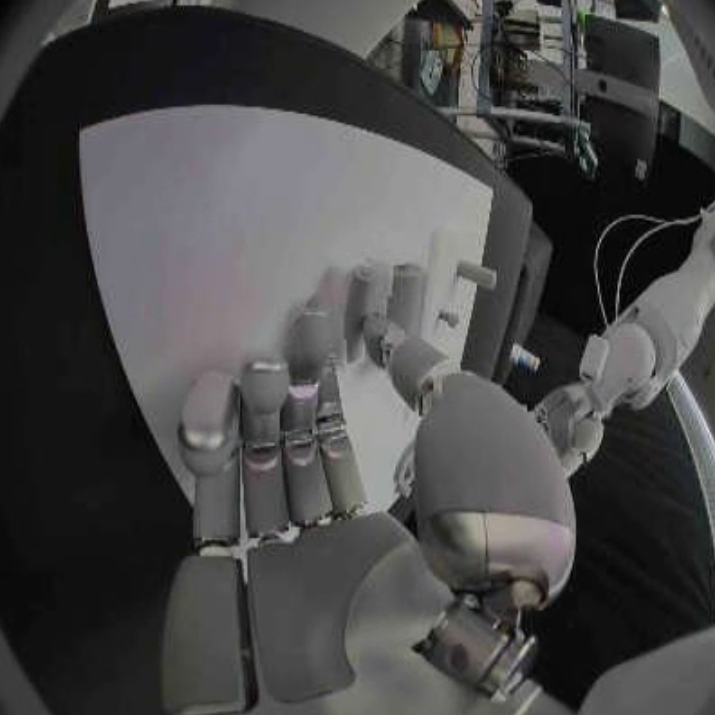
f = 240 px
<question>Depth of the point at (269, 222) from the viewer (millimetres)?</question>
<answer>109 millimetres</answer>
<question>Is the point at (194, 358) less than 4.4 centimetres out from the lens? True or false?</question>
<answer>false</answer>
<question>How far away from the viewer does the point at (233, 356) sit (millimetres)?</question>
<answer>115 millimetres</answer>
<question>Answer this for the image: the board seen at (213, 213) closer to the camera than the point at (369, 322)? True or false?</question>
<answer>true</answer>
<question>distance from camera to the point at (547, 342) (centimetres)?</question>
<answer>203.9 centimetres</answer>
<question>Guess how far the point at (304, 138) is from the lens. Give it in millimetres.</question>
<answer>106 millimetres</answer>
